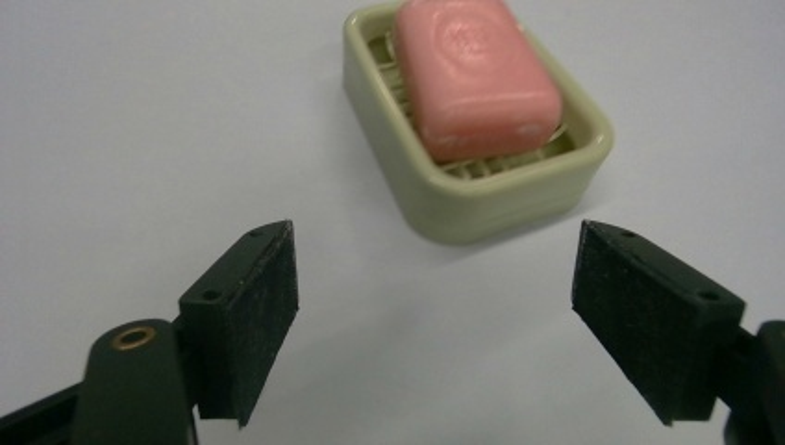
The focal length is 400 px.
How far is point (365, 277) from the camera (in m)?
0.153
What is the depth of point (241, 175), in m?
0.176
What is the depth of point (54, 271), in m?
0.149
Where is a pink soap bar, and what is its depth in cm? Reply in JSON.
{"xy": [480, 88], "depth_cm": 14.5}
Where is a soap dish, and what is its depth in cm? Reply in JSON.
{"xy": [465, 199], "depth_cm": 14.1}
